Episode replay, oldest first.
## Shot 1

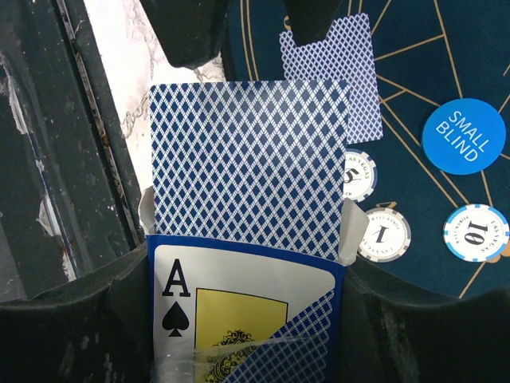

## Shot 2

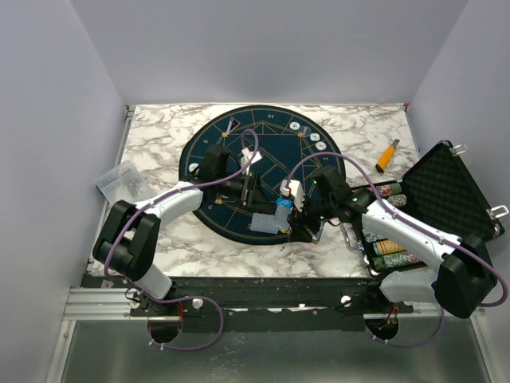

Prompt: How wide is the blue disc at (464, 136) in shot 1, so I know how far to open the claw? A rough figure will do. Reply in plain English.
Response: A gripper closing on the blue disc at (464, 136) in shot 1 needs an opening of about 52mm.

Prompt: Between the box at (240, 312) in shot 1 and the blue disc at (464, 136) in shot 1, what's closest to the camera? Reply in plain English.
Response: Looking at the box at (240, 312) in shot 1 and the blue disc at (464, 136) in shot 1, what sits nearer the lens is the box.

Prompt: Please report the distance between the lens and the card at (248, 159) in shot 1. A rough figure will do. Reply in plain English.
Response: The card at (248, 159) in shot 1 sits 93mm from the camera.

